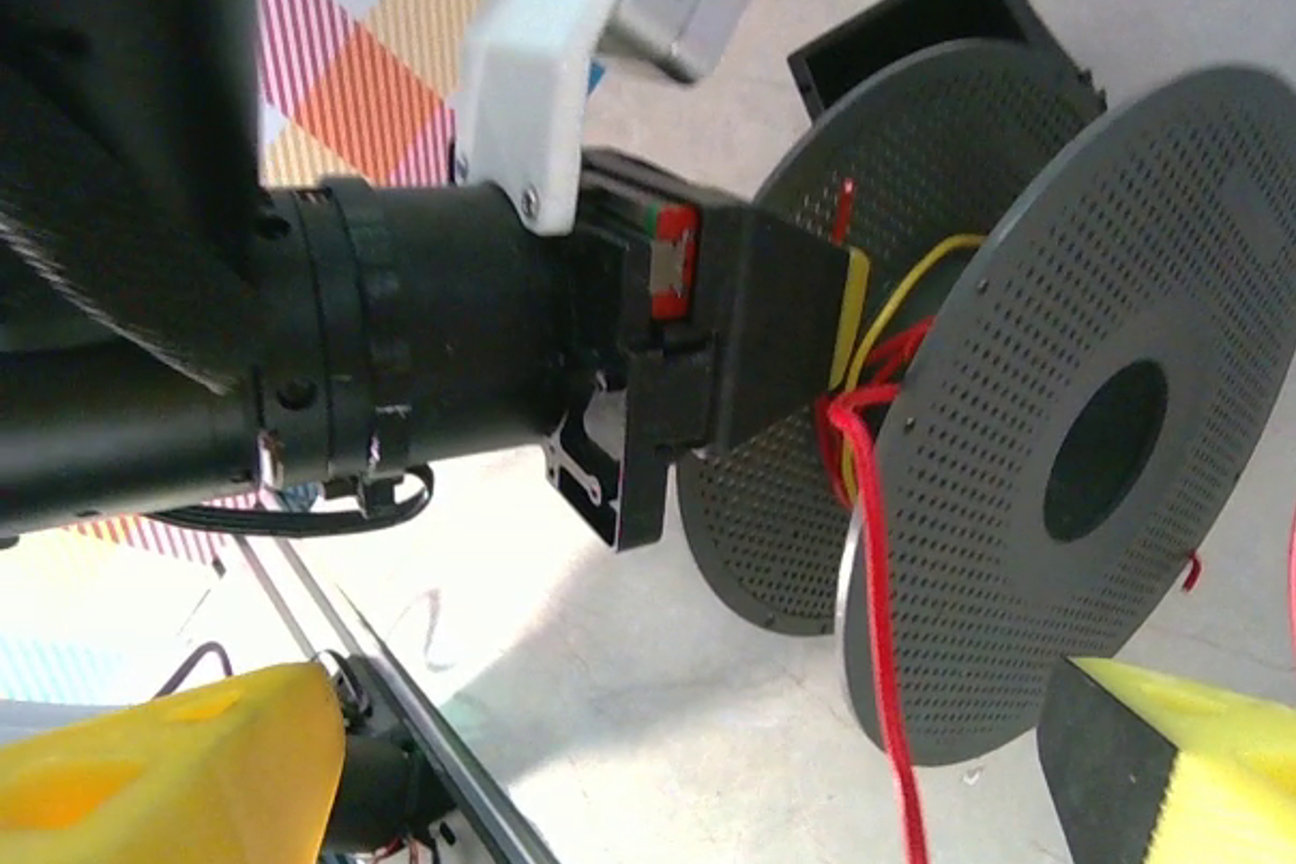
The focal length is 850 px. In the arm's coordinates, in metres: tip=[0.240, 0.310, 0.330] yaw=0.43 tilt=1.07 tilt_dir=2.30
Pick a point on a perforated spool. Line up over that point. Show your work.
Perforated spool: pixel (1161, 249)
Spot straight below the gripper: (1075, 832)
Error right in the image ≈ 0.071 m
Error up in the image ≈ 0.107 m
Image right, in the arm's axes = (cos(yaw), sin(yaw)) = (cos(0.43), sin(0.43)) = (0.909, 0.417)
Image up, in the arm's axes = (-sin(yaw), cos(yaw)) = (-0.417, 0.909)
Move = error right × image right + error up × image up = 0.071 × (0.909, 0.417) + 0.107 × (-0.417, 0.909) = (0.020, 0.127) m
Goal = tip + move = (0.240, 0.310) + (0.020, 0.127) = (0.260, 0.437) m
Length of the move = √(0.020² + 0.127²) = 0.129 m
Lined up before the move (within 0.02 m)? 0.129 ≥ 0.02, so no
